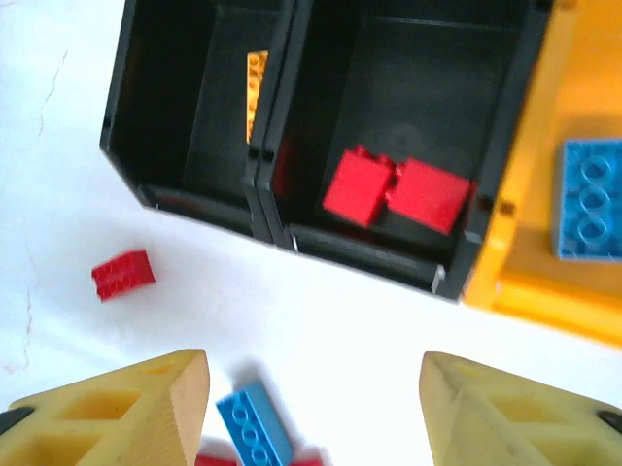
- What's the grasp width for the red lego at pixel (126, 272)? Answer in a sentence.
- To grasp the red lego at pixel (126, 272), the gripper must open about 0.03 meters.
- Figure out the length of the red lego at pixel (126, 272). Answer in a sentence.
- Based on the photo, the length of the red lego at pixel (126, 272) is estimated at 0.05 meters.
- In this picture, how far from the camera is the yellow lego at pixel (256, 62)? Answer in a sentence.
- The yellow lego at pixel (256, 62) appears at a camera distance of 0.27 meters.
